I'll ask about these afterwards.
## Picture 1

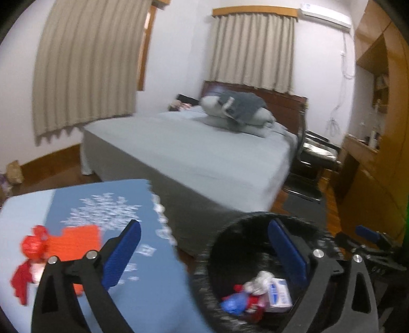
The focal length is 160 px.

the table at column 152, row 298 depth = 180 mm.
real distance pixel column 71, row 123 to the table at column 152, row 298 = 2110 mm.
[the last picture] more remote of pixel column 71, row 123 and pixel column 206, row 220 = Pixel column 71, row 123.
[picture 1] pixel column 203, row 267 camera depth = 229 mm.
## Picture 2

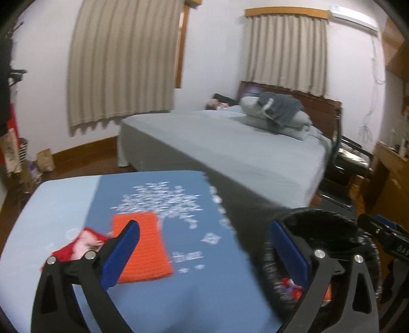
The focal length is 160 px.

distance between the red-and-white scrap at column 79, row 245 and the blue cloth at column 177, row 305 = 184 mm.
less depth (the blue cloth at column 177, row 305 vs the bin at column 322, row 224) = The blue cloth.
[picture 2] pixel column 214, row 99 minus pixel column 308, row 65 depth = 1186 mm.
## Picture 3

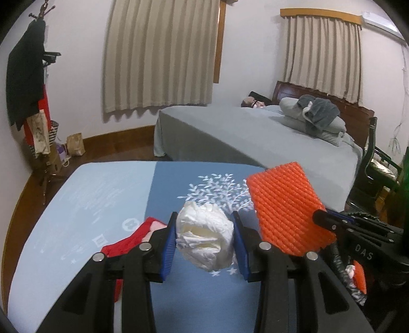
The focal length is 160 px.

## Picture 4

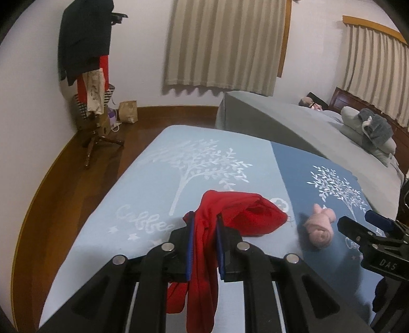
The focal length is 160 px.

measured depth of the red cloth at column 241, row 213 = 136 mm.
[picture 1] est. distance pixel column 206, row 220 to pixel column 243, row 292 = 334 mm.
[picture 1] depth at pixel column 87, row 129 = 1237 mm.
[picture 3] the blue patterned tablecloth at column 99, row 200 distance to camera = 295 mm.
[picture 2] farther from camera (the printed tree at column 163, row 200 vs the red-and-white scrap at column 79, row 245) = The printed tree.
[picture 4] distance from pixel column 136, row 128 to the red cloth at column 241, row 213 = 1749 mm.
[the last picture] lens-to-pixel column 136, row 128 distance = 1629 mm.
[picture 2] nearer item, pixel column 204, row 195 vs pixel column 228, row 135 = Pixel column 204, row 195.
